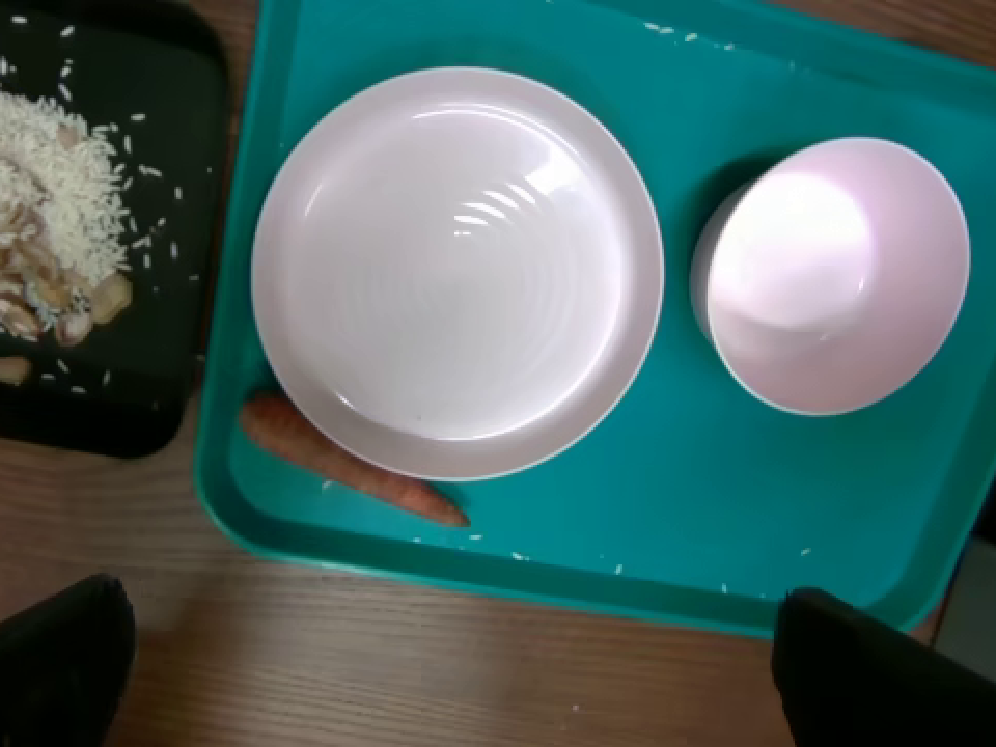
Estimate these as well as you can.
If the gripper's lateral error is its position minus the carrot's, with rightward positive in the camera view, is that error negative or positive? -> positive
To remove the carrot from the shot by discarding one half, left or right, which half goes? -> left
